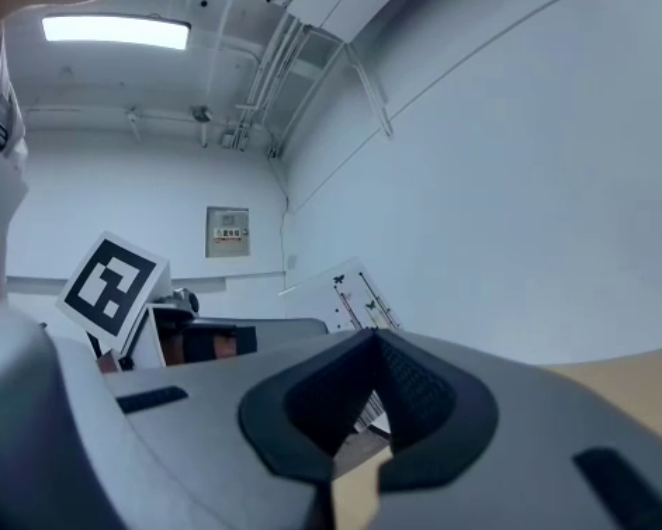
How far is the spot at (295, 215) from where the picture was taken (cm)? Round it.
Around 231 centimetres.
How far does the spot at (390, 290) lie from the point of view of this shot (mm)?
The spot at (390, 290) sits about 1201 millimetres away.
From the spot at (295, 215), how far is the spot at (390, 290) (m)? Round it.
My estimate is 1.50 metres.
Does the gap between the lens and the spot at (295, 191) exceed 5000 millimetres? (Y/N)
N
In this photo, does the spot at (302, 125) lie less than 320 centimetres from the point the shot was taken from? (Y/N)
Y
